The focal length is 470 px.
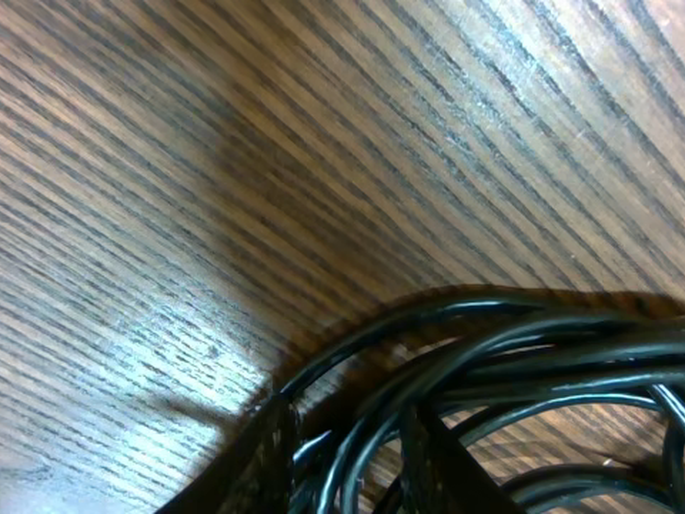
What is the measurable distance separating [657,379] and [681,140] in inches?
1.80

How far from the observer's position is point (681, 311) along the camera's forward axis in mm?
99

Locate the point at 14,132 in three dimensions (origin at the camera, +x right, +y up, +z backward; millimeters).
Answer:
(-56, 21, -80)

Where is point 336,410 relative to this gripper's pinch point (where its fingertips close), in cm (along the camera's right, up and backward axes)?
(-0.3, 0.0, -0.6)

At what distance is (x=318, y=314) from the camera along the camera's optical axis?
9.5 centimetres

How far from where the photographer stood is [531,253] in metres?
0.092

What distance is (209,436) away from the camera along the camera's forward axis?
105mm

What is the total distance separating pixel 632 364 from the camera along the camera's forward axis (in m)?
0.088

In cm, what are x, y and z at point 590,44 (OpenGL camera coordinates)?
(4.3, 3.7, -7.8)

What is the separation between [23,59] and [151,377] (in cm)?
6.3

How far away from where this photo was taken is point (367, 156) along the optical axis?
8.4 cm

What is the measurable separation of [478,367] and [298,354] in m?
0.037

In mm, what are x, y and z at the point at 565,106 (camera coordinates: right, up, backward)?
(40, 27, -82)

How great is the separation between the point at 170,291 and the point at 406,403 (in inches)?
2.03

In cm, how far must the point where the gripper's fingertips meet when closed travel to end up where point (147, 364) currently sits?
4.4

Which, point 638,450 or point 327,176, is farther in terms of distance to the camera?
point 638,450

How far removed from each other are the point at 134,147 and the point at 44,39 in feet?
0.068

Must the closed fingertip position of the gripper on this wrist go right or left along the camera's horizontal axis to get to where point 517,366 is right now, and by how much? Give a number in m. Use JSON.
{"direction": "right", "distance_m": 0.033}

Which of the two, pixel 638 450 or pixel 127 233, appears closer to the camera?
pixel 127 233

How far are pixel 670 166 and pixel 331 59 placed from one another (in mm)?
67

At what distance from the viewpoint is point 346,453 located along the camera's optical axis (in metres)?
0.099

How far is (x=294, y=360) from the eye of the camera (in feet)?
0.324

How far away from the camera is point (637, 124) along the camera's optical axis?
84mm

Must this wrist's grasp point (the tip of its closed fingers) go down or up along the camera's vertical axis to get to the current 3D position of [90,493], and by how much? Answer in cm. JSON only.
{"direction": "down", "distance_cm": 2.2}
